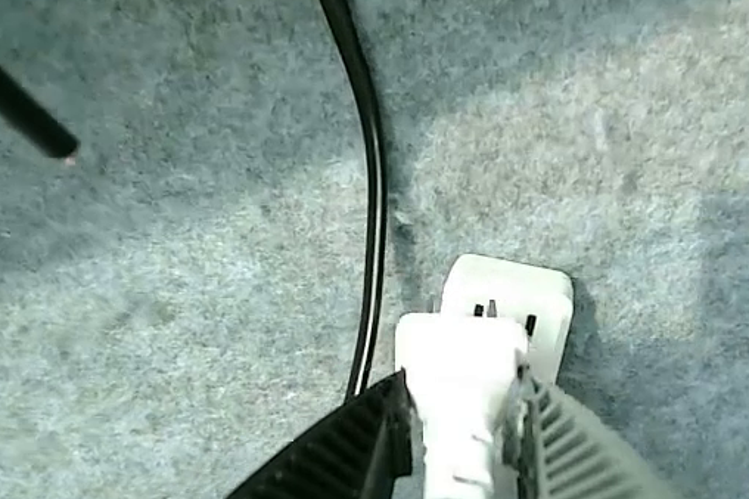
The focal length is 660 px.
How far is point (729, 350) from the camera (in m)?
0.174
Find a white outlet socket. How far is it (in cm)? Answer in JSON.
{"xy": [512, 294], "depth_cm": 15.7}
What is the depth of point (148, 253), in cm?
16.7
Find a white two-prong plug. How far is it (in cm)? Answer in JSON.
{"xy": [453, 403], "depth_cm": 12.5}
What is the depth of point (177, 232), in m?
0.165
